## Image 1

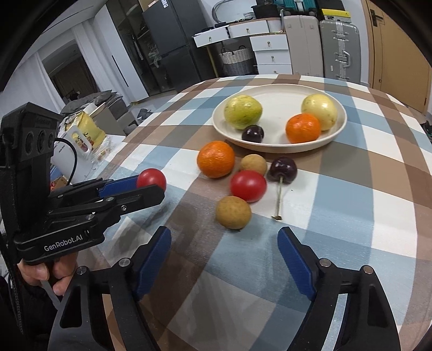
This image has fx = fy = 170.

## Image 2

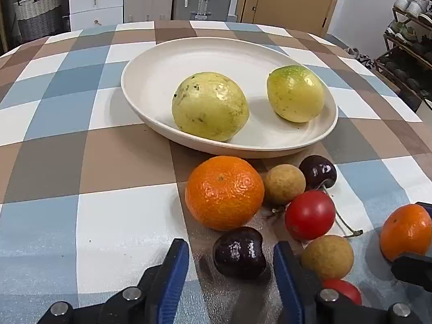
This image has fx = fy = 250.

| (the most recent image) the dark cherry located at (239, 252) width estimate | 0.024 meters. |
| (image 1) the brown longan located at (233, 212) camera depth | 0.112 meters. |
